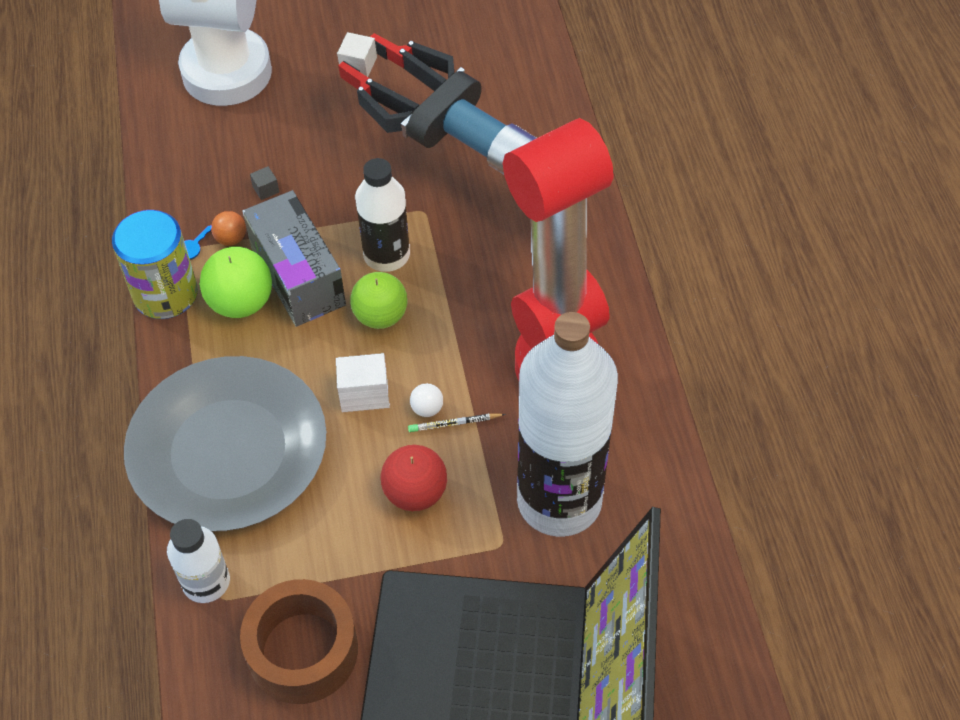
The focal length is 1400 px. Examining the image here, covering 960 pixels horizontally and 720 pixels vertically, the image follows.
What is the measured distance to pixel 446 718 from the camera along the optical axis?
4.311ft

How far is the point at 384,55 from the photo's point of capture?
5.382ft

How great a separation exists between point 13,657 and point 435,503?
120.3cm

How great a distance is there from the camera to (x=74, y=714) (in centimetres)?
227.0

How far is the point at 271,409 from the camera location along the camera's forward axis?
151.1 cm

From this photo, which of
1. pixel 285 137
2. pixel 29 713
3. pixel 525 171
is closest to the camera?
pixel 525 171

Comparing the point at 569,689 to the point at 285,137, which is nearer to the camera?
the point at 569,689

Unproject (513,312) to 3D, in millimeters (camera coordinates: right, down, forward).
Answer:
(35, -49, 1463)

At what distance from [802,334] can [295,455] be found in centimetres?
144.1

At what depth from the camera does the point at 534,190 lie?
4.132 feet

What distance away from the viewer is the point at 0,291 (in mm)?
2741

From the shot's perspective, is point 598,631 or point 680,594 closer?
point 598,631

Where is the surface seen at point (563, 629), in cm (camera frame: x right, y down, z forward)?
(8.1, 26.1, 136.0)

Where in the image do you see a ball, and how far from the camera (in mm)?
(228, 228), 1611 mm

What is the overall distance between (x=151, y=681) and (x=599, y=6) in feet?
5.812

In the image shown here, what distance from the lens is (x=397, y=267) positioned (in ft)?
5.307

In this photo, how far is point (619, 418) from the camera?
4.941 feet

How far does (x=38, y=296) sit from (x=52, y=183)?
28.9 cm
